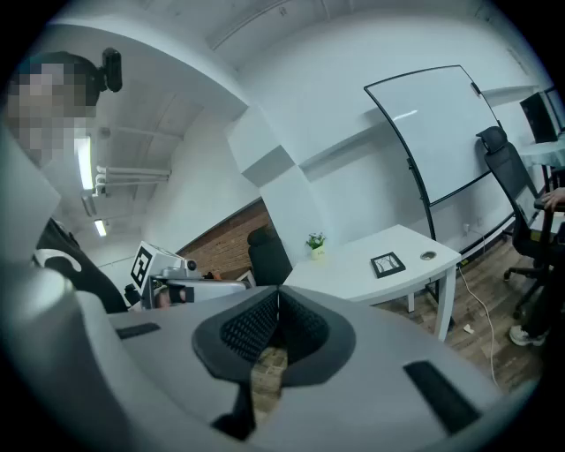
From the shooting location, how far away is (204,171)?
154.0cm

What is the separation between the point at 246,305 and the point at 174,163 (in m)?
2.805

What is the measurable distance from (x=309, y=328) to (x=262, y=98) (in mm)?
1600

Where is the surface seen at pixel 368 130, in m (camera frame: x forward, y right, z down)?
(0.778, 0.649, -0.691)

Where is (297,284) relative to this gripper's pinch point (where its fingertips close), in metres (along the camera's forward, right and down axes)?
(0.548, 0.086, 0.272)

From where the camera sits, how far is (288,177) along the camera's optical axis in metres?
1.037

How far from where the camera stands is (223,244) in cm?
175.3

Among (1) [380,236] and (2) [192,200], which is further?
(2) [192,200]

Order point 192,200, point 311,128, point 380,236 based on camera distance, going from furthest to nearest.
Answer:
point 192,200
point 311,128
point 380,236

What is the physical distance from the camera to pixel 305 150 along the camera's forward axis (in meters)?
0.965

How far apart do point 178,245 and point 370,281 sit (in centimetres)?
280.9

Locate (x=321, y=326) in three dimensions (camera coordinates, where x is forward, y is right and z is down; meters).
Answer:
(0.059, 0.021, 0.055)

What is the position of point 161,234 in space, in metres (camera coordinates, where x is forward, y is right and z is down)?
(2.415, -2.743, 0.274)

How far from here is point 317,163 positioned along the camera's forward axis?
3.569 feet

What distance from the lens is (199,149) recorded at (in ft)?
5.065

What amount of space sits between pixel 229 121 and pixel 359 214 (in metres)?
1.406

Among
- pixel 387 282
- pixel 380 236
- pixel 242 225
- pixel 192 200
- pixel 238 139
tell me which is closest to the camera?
pixel 387 282

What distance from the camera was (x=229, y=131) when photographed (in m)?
1.031

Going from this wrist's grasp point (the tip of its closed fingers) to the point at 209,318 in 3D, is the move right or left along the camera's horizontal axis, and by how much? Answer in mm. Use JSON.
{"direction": "left", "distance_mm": 28}

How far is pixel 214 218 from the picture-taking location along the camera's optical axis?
156.6 centimetres

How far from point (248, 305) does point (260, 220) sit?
4.581 feet

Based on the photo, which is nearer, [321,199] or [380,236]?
[380,236]

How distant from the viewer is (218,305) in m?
0.066

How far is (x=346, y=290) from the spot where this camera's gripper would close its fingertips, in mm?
466

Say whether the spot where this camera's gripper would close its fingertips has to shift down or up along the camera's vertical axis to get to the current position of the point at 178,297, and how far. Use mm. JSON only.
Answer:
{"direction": "down", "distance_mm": 50}

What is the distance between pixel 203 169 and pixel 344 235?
182.8 cm

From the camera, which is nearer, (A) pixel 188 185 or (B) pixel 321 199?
(B) pixel 321 199
